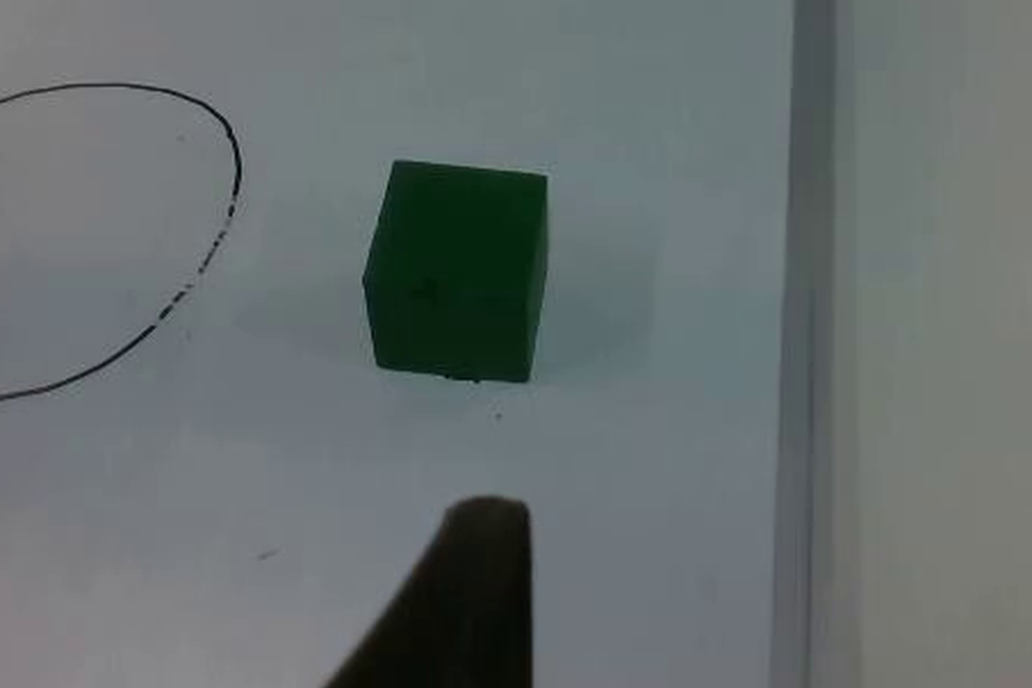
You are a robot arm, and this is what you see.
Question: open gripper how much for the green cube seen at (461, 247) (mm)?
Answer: 53

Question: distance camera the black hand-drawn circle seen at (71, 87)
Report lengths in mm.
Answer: 530

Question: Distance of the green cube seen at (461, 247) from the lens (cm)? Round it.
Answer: 42

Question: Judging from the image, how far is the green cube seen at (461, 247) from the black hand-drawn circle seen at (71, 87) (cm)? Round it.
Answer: 20

